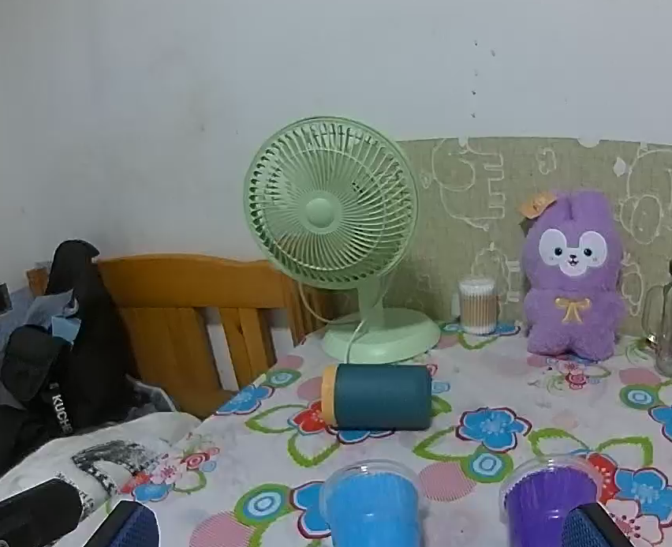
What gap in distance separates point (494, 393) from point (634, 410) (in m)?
0.166

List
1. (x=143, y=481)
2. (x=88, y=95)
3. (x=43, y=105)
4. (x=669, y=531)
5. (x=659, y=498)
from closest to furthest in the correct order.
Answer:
(x=669, y=531) → (x=659, y=498) → (x=143, y=481) → (x=88, y=95) → (x=43, y=105)

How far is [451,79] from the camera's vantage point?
2.169ft

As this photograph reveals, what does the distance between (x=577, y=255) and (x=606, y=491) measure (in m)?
0.325

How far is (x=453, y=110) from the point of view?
2.211ft

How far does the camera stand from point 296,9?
2.387ft

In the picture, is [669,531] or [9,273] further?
[9,273]

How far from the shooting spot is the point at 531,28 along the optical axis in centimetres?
58.7

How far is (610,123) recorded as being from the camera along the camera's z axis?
57.6 centimetres

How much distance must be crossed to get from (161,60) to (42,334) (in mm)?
632

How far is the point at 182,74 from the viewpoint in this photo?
2.816ft

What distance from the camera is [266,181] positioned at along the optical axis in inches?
23.43

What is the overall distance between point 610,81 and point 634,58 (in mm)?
52

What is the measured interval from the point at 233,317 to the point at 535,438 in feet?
2.100

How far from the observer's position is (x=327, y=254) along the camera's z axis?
0.587m

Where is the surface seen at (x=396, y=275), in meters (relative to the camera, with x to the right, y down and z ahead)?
(0.098, 0.003, 0.791)

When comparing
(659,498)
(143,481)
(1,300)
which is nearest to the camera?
(659,498)

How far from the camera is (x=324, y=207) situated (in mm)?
560

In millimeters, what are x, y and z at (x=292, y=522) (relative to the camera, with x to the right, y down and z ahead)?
(-38, 204, 362)

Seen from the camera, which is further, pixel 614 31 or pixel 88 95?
pixel 88 95

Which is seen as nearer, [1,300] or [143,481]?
[143,481]

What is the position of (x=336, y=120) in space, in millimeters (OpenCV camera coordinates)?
(-1, -178, 545)

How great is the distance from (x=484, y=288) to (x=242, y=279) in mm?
432
